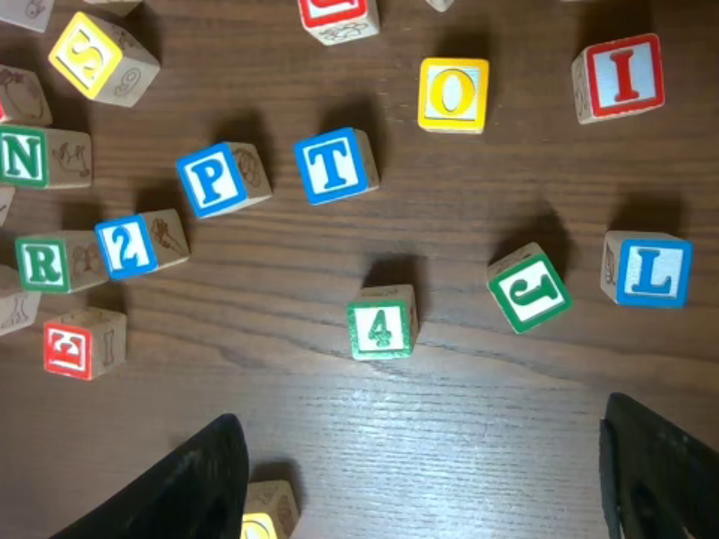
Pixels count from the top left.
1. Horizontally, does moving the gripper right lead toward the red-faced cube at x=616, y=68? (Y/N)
Y
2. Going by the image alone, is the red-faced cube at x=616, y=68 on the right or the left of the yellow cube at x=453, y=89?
Right
